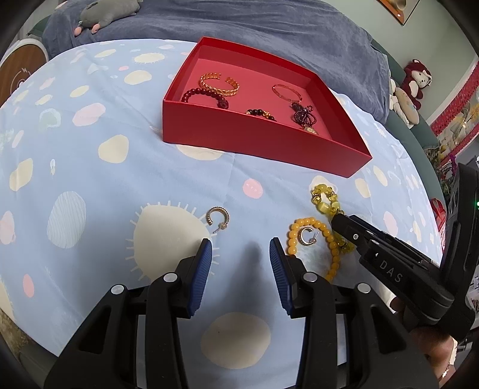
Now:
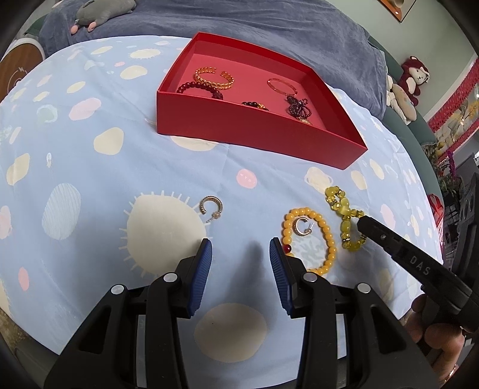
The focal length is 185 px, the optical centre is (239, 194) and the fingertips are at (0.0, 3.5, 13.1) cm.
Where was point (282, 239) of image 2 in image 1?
[287, 248]
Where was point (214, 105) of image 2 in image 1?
[220, 114]
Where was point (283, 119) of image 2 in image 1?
[288, 129]
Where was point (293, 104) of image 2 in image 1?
[298, 111]
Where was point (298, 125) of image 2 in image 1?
[304, 135]
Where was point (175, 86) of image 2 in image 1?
[181, 92]
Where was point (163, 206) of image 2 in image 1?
[170, 216]
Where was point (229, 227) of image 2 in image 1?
[235, 237]
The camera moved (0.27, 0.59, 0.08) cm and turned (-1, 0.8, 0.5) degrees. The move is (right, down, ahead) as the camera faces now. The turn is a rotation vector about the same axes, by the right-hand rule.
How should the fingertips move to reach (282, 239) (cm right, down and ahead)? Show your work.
Match in image 1: (287, 248)
Lens distortion: small
Without the rotation = (287, 248) rotated by (1, -0.8, -0.5) degrees = (284, 244)
Parallax in y = 244 - 239 = 5 px, too small to triangulate
Depth by eye ≈ 14.9 cm
Right of the camera ≈ 3.6 cm
Down from the camera ≈ 3.7 cm
From the fingertips = (right, down, depth) - fingertips = (3.6, 3.7, 14.9) - (0.0, 3.5, 13.1) = (3.6, 0.2, 1.8) cm
Between the fingers? no
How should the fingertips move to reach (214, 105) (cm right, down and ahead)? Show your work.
Match in image 1: (220, 114)
Lens distortion: small
Without the rotation = (220, 114) rotated by (1, -0.8, -0.5) degrees = (217, 110)
Parallax in y = 110 - 105 = 5 px, too small to triangulate
Depth by eye ≈ 13.7 cm
Right of the camera ≈ -2.0 cm
Down from the camera ≈ -7.3 cm
From the fingertips = (right, down, depth) - fingertips = (-2.0, -7.3, 13.7) - (0.0, 3.5, 13.1) = (-2.0, -10.8, 0.6) cm
Between the fingers? no
